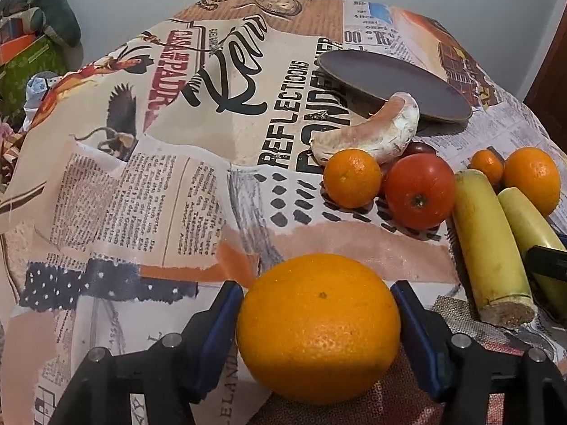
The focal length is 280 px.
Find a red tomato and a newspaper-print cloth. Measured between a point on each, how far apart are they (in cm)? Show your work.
Red tomato: at (421, 181), depth: about 15.4 cm
Newspaper-print cloth: at (167, 175), depth: about 16.0 cm
Offset across the image: about 15.7 cm
Depth offset = 16.0 - 15.4 = 0.6 cm
Total distance = sqrt(offset across the image^2 + depth offset^2) = sqrt(15.7^2 + 0.6^2) = 15.7 cm
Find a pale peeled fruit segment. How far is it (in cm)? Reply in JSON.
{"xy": [386, 134], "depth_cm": 19.5}
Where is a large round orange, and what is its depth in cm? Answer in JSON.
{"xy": [318, 323], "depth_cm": 8.3}
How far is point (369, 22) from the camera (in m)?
0.469
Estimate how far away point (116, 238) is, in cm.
13.3
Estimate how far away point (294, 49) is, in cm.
35.9
